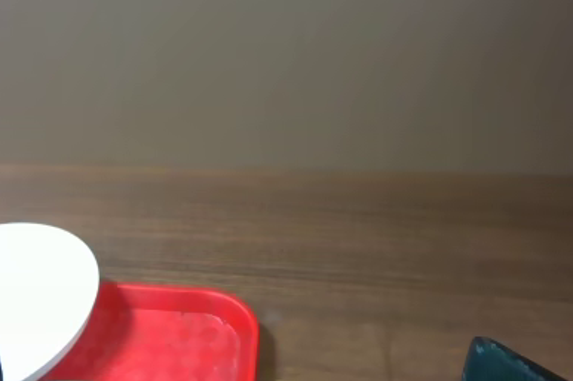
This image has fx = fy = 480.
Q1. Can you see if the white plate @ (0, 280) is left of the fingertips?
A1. Yes.

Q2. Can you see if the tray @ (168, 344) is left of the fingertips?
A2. Yes.

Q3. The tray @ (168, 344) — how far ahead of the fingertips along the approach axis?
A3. Around 7.8 inches.

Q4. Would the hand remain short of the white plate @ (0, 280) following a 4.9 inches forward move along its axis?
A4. Yes.

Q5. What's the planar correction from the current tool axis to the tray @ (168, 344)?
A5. Left 1.9 inches and down 7.2 inches.

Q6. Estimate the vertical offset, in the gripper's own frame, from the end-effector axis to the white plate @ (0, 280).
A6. Down 6.8 inches.

